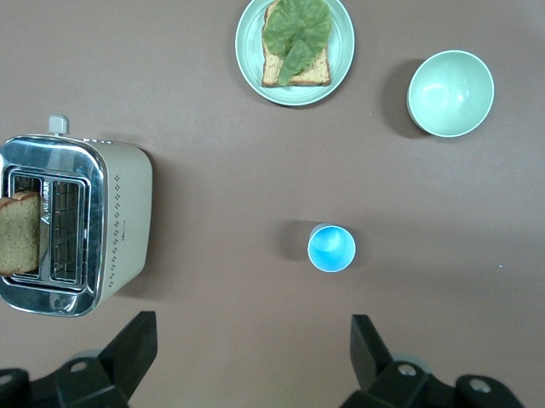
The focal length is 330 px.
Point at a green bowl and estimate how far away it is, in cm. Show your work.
Position in the image: (450, 93)
Endpoints: (450, 50), (450, 137)
Span in pixels = 137 - 50 = 87 px
Real span ≈ 13.7 cm
Distance = focal length * real span / span in pixels = 330 * 13.7 / 87 = 52.0 cm
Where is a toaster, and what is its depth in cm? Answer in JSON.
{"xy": [77, 225], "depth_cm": 44.6}
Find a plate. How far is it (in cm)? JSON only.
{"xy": [341, 52], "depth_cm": 56.2}
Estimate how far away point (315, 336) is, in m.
0.646
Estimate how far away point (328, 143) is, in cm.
59.4
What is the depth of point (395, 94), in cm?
57.9
